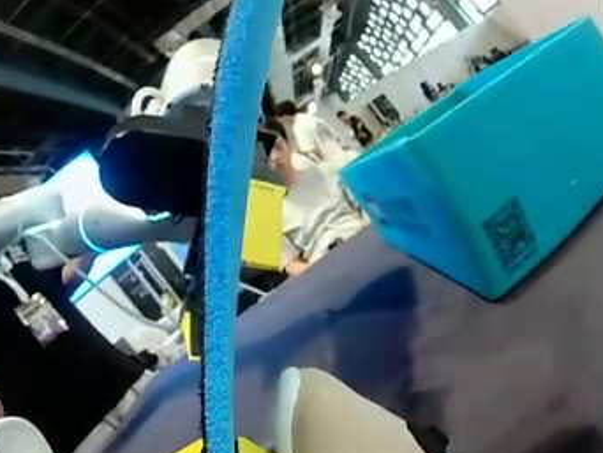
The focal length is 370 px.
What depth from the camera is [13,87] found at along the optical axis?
165.06 inches

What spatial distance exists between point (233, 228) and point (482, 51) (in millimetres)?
8014

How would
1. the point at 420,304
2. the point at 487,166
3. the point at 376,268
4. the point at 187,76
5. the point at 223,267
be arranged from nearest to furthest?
the point at 223,267, the point at 487,166, the point at 187,76, the point at 420,304, the point at 376,268

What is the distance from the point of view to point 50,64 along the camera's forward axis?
179.03 inches

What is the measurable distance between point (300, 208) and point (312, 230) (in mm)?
119

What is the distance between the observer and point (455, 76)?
682.0cm

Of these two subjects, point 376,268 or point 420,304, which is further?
point 376,268

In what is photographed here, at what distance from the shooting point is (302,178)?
1647 millimetres

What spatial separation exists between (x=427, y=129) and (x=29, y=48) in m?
6.038

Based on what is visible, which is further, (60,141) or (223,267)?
(60,141)

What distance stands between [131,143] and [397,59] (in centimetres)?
841.9

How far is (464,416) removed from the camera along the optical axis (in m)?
0.183

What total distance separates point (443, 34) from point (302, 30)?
316.4 cm

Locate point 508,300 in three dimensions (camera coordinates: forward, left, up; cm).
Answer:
(25.6, -16.5, -4.7)

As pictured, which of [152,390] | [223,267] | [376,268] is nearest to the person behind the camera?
[223,267]

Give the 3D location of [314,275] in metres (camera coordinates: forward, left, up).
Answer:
(0.736, -0.027, -0.097)

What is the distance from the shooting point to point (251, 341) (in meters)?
0.606

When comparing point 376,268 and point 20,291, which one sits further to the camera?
point 20,291

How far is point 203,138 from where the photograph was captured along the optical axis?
0.237 meters

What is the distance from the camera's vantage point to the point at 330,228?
5.044 feet

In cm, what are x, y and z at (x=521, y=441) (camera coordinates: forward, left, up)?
(14.0, -11.7, -9.6)

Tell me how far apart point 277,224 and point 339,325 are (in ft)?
0.978

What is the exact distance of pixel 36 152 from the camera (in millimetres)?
5528
